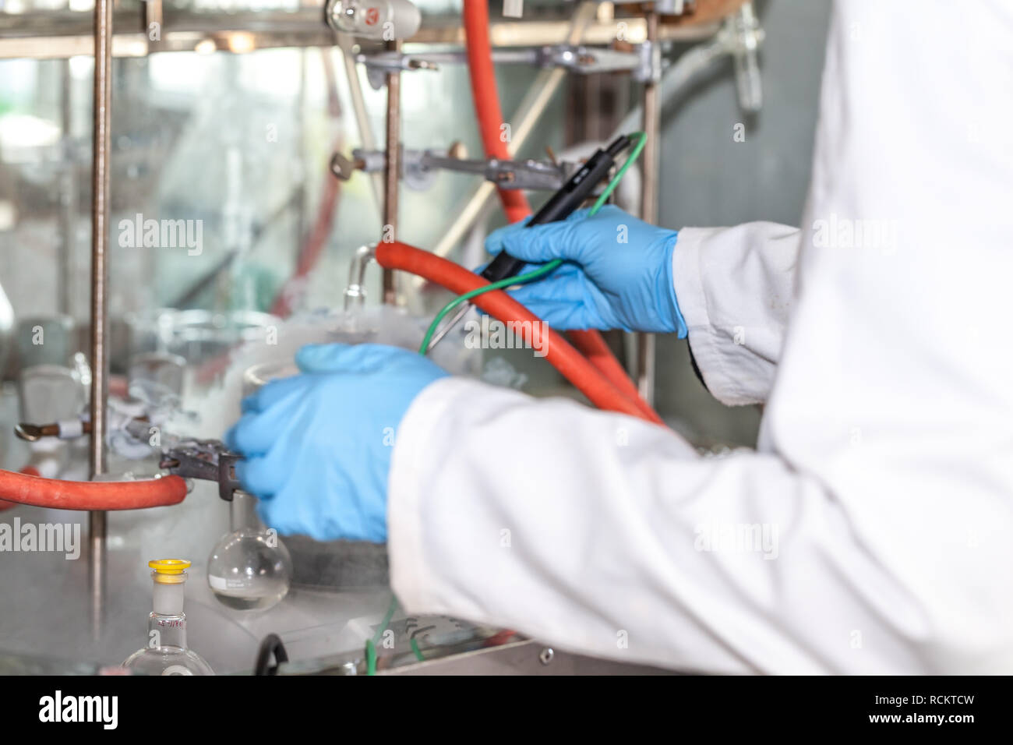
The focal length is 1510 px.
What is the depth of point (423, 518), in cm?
81.9
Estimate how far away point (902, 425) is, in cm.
78.3
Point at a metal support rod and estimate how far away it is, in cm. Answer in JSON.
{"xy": [651, 195], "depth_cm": 148.0}
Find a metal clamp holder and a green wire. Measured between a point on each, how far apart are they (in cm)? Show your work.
Metal clamp holder: at (446, 161), depth ≈ 125.1 cm
Green wire: at (446, 310), depth ≈ 102.3 cm
Offset in the image plane ≈ 13.3 cm
Depth offset = 125.1 − 102.3 = 22.8 cm
Distance = √(offset in the image plane² + depth offset²) = √(13.3² + 22.8²) = 26.4 cm
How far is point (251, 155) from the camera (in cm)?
190.6
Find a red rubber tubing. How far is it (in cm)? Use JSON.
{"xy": [516, 312], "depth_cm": 103.5}
